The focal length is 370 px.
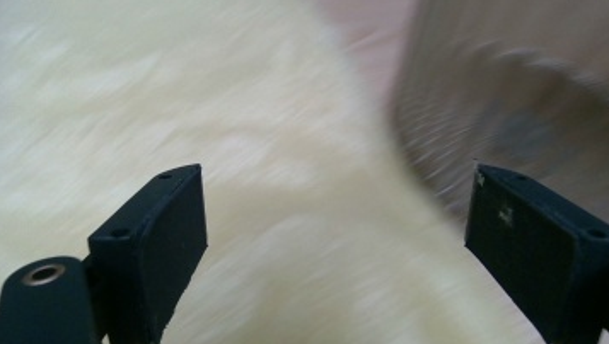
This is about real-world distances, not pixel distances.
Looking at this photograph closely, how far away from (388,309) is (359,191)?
6.2 cm

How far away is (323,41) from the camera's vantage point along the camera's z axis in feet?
0.909

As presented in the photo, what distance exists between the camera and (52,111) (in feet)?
0.719

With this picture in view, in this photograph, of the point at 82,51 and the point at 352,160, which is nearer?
the point at 352,160

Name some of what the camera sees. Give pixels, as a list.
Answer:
- basket [534,91]

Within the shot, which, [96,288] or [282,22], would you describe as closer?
[96,288]

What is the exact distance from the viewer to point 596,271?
66 mm

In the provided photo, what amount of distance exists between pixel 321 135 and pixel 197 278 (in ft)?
0.351

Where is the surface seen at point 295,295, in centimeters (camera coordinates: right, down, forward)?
(-0.4, 5.5, 16.6)

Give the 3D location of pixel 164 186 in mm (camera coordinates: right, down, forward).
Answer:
(-33, 3, 86)

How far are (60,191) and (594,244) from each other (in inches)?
8.44

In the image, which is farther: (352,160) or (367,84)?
(367,84)

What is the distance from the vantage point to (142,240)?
68mm

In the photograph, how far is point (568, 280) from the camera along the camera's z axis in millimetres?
68

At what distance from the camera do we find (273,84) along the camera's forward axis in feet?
0.806

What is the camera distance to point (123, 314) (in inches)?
2.73

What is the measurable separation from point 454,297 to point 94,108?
225 millimetres

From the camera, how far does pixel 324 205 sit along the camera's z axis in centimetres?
19.4
